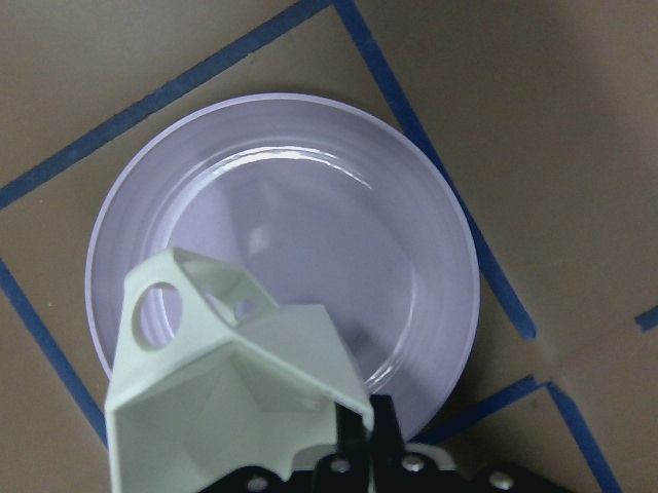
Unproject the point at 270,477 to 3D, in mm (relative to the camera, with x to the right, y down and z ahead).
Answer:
(-14, 52, 106)

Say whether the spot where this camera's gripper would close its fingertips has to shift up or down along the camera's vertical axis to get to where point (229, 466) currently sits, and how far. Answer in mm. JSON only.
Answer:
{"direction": "down", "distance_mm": 36}

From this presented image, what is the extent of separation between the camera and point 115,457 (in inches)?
6.15

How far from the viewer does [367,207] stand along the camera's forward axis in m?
0.255

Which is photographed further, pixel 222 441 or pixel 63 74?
pixel 63 74

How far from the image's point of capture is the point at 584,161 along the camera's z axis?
10.02 inches

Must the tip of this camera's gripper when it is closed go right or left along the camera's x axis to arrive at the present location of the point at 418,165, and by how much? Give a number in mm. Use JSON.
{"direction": "right", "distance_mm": 31}

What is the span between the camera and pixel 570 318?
26.5 centimetres

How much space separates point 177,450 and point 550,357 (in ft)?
0.662

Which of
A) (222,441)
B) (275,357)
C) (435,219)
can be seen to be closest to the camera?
(275,357)

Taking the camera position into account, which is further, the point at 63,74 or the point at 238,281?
the point at 63,74

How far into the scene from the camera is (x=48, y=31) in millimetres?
251

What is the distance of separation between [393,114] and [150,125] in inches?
5.14

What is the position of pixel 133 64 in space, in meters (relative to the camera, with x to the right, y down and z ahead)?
(-0.106, -0.097, 0.252)

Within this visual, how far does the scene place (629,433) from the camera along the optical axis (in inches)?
10.71

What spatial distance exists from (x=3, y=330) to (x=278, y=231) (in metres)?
0.169

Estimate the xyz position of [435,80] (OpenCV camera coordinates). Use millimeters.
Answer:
(54, -87, 251)

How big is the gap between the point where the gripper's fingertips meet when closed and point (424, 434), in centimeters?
13.1

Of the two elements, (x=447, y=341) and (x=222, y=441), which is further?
(x=447, y=341)

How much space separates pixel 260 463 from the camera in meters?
0.215

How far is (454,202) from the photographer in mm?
233

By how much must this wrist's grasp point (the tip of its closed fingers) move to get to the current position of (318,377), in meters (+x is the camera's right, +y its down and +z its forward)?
(-0.017, -0.012, 0.009)

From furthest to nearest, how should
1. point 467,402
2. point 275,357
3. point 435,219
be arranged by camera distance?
point 467,402, point 435,219, point 275,357

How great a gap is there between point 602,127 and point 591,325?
108mm

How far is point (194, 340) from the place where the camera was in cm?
16.2

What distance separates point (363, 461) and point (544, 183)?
19.5cm

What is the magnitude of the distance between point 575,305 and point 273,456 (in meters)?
0.180
